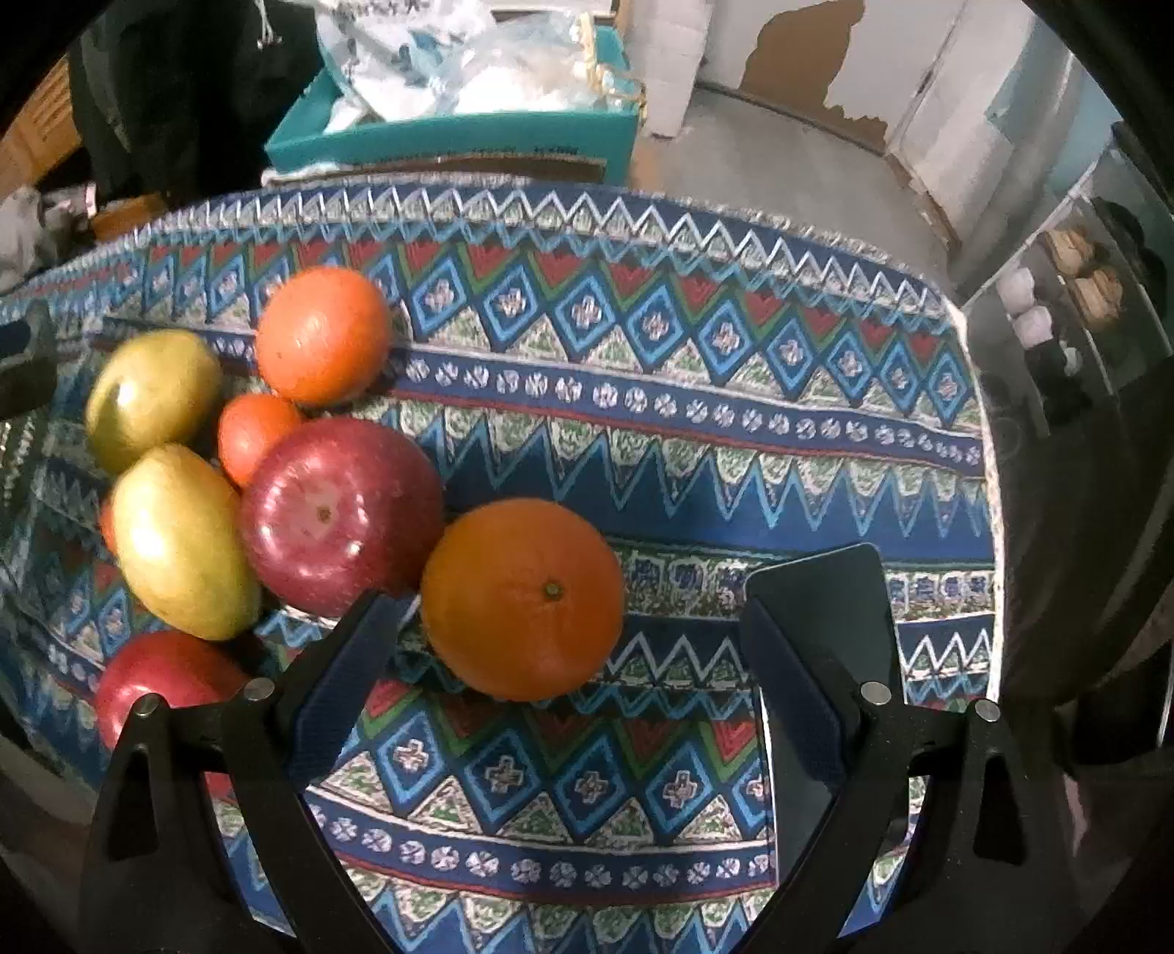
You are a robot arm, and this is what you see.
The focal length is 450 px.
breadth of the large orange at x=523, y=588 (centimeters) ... 6.1
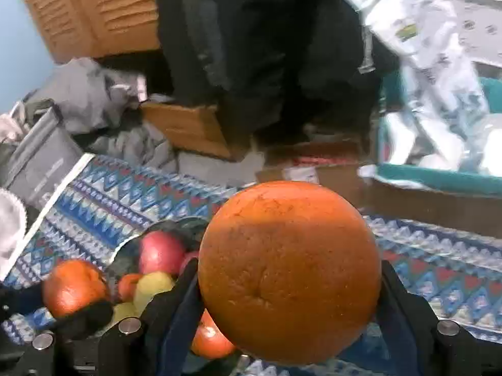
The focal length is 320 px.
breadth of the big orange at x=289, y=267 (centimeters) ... 5.6
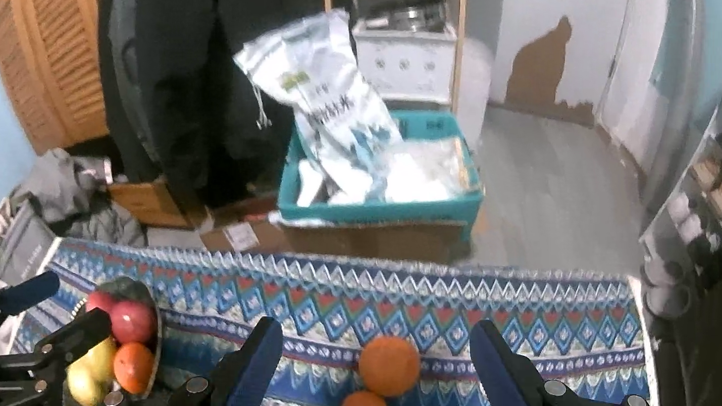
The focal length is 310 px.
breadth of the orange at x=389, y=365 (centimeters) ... 6.2
